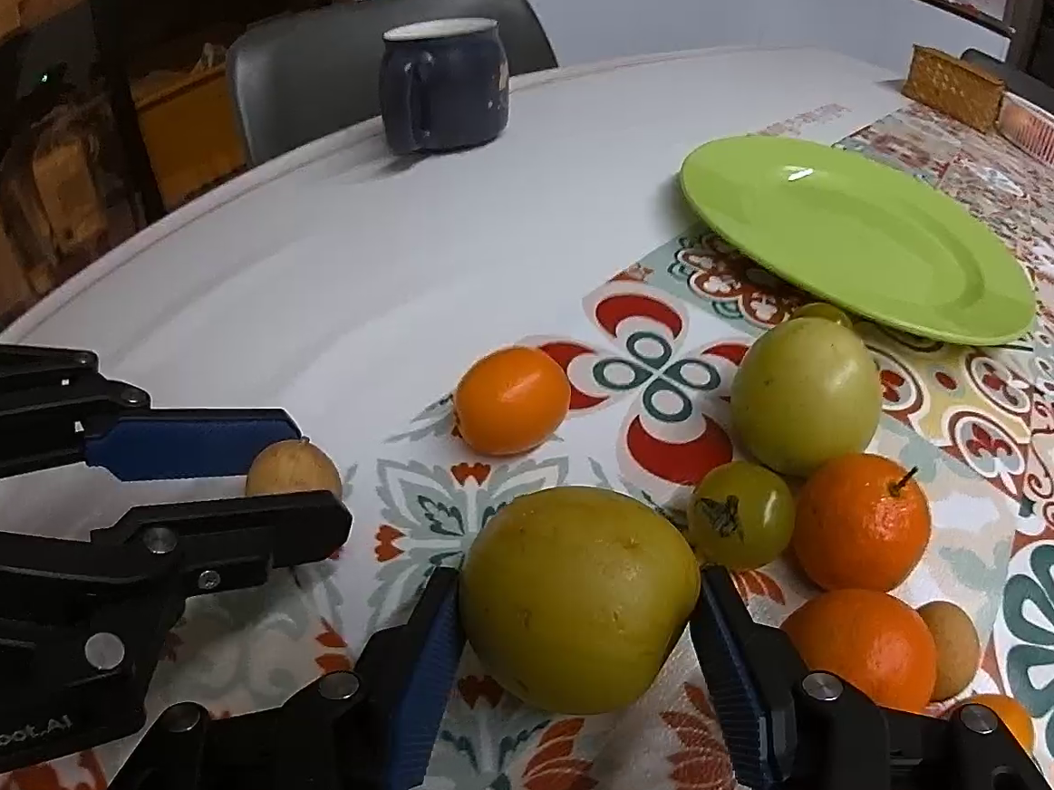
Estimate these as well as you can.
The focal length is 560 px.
Question: how wide would u say the tangerine near (513, 399) is
Answer in centimeters. Answer in JSON.
Answer: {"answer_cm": 3.4}

